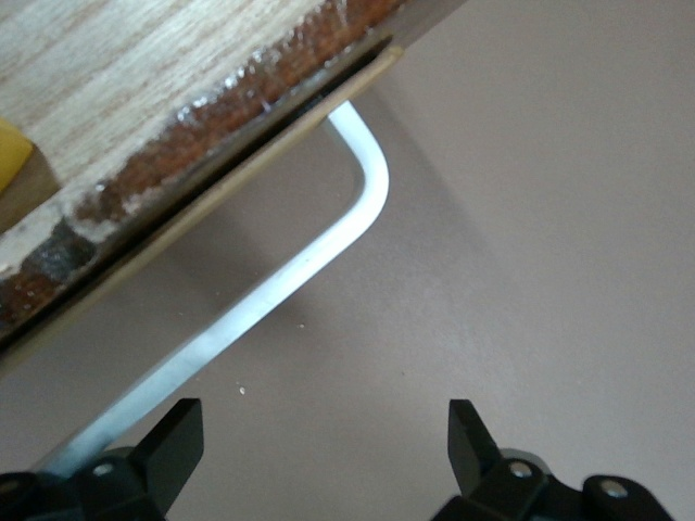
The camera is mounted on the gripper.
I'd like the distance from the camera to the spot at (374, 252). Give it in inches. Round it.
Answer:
11 inches
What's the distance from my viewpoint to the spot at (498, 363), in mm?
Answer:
299 millimeters
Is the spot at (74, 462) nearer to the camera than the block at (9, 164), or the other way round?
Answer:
the spot at (74, 462)
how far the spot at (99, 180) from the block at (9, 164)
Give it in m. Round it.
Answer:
0.14 meters
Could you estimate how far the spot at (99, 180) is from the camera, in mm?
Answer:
88 millimeters
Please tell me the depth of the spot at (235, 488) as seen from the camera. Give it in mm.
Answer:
271 millimeters
